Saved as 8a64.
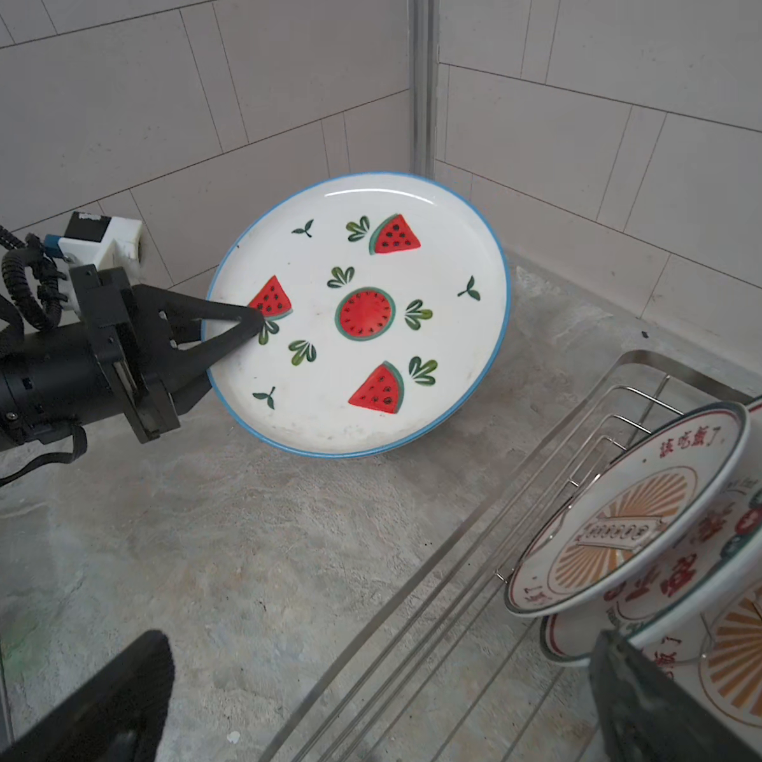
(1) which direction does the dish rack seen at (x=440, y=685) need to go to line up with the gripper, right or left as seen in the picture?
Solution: left
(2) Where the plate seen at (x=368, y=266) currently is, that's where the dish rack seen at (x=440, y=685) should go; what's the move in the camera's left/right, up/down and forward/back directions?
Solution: 5.3 cm to the left, 28.3 cm up, 0.5 cm back
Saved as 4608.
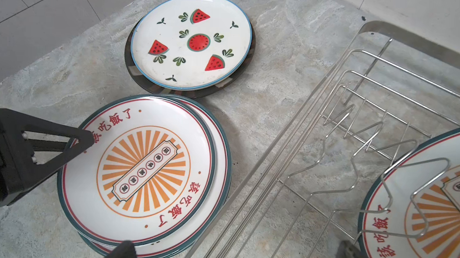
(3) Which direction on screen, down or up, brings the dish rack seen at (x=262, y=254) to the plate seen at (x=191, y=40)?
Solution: up
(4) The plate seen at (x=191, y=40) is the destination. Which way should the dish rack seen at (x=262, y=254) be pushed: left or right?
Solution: left
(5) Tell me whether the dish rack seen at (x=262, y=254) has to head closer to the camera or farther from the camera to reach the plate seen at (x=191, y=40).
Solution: farther
